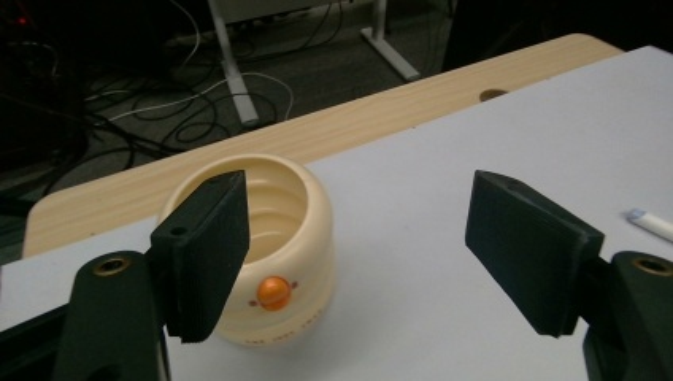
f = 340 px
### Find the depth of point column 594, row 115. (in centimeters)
It's 38.4 centimeters away.

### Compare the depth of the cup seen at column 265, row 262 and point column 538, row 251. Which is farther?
The cup seen at column 265, row 262 is more distant.

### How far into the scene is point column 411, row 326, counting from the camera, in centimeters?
I'd say 24.3 centimeters.

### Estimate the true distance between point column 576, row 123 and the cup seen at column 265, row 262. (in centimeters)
Around 38.0 centimeters.

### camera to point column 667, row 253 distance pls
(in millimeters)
The depth is 275 millimeters.

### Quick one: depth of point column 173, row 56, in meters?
Looks like 1.621 meters.

